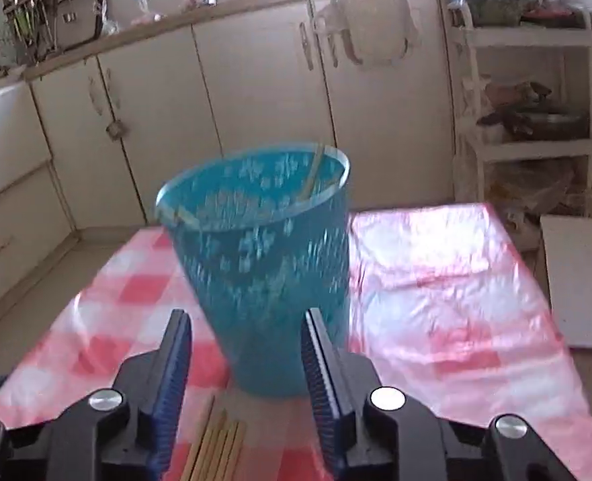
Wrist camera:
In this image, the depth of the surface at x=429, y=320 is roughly 34.9 cm.
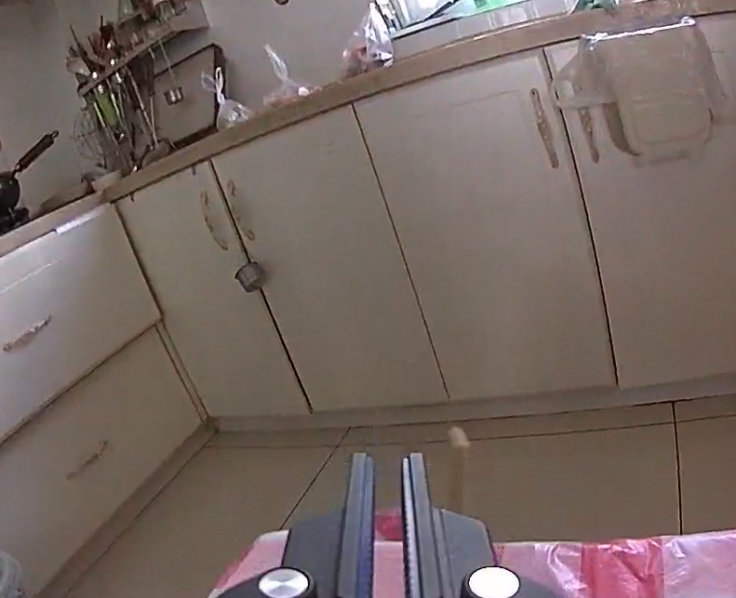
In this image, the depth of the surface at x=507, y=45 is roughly 89.4 cm.
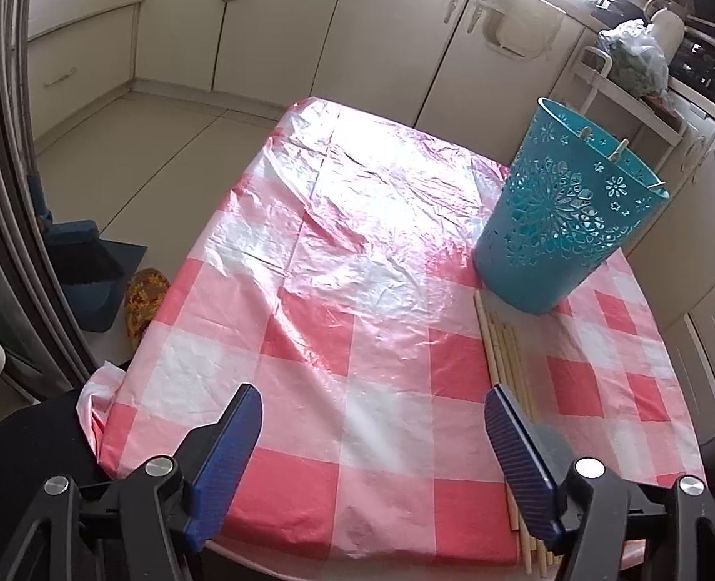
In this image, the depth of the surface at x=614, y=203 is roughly 22.1 cm.
